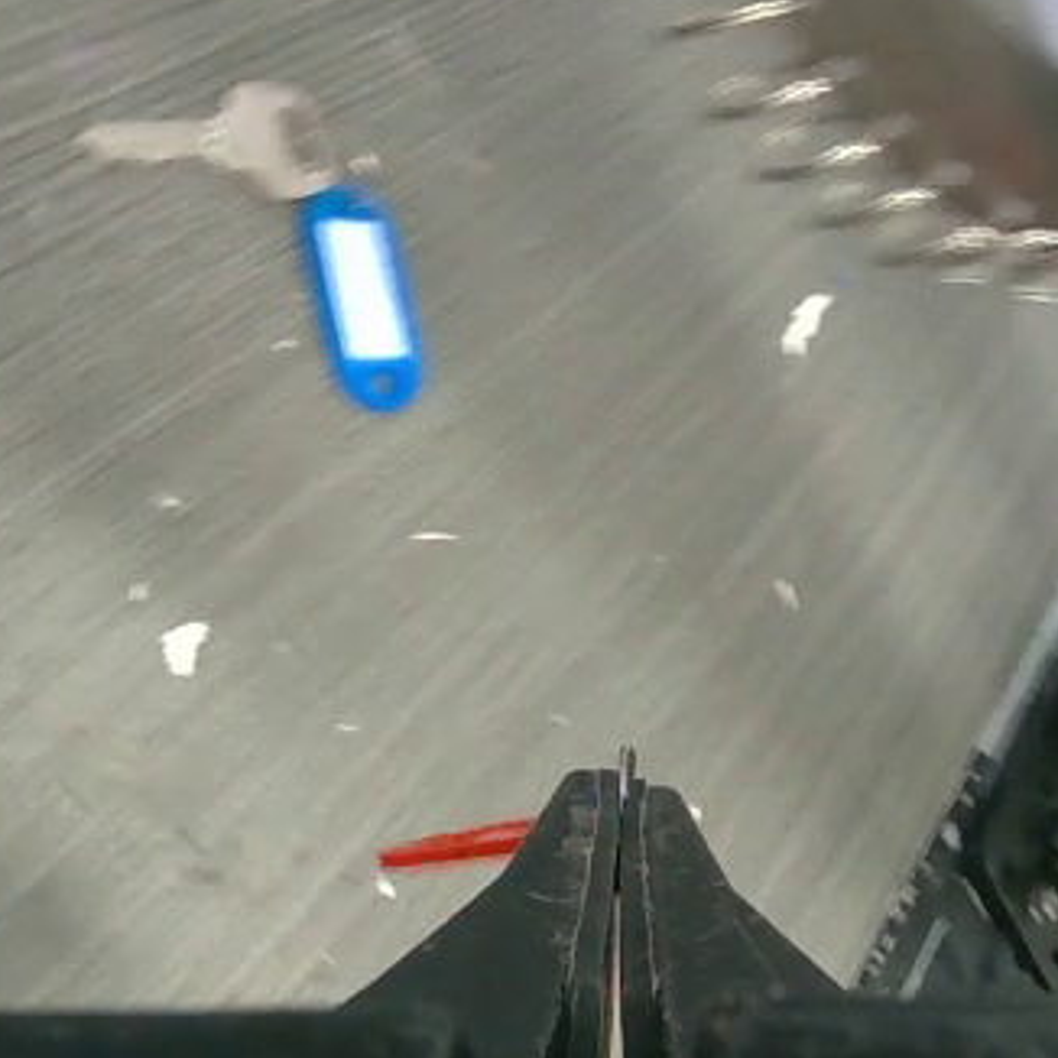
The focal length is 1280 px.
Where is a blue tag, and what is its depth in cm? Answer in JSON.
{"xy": [352, 238], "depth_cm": 27.1}
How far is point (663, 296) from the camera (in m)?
0.350
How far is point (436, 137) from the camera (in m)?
0.299
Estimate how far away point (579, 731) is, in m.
0.303
